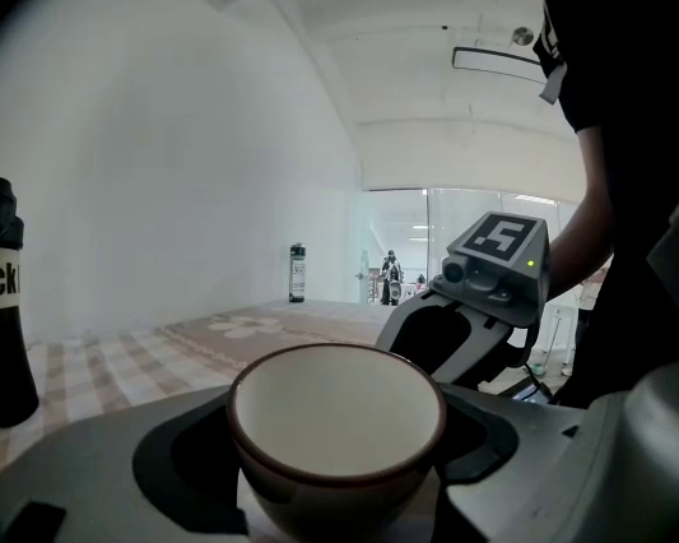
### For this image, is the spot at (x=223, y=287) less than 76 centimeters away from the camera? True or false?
True.

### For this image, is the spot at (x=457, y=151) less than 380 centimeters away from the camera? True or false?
True.

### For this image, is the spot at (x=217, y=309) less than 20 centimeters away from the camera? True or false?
False.

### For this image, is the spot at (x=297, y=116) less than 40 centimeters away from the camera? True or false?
False.

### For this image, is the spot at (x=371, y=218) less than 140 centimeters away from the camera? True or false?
False.

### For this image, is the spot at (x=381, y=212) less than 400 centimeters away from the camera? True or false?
True.

